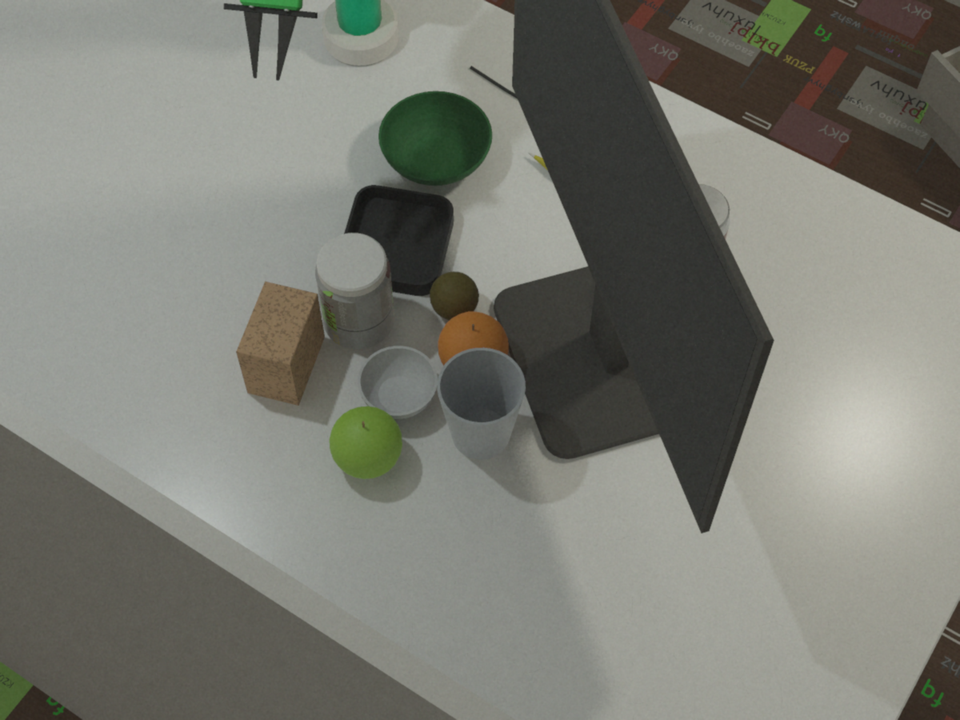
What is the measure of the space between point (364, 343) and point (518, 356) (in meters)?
0.17

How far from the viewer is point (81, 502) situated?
3.536ft

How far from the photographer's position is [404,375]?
1611 mm

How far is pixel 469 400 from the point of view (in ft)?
5.17

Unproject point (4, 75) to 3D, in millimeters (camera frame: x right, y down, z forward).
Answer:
(-583, -348, 1826)

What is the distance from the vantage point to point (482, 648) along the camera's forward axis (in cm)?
146.4

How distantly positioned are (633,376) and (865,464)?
0.26 meters

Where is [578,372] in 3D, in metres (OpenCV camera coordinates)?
(0.106, 0.013, 1.608)

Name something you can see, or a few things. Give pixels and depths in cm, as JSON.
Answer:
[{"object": "jar", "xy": [354, 290], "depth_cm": 153.1}]

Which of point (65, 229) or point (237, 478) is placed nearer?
point (237, 478)

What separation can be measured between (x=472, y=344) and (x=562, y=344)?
0.12 meters

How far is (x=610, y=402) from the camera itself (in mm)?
1590

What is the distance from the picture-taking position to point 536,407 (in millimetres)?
1587

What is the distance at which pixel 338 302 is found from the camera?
60.90 inches

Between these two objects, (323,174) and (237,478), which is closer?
(237,478)

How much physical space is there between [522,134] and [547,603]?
593 millimetres

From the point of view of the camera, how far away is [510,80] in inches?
71.84
